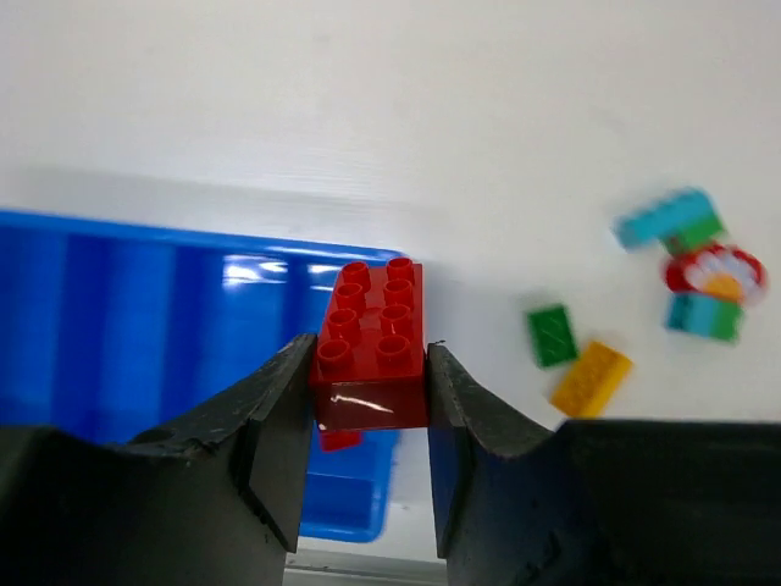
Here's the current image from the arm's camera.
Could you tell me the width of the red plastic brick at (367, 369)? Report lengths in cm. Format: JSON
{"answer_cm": 2.9}

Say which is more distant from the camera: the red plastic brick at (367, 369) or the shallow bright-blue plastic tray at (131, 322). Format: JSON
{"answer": "shallow bright-blue plastic tray"}

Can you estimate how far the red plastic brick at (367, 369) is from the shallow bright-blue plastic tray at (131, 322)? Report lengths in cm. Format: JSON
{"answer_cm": 35.2}

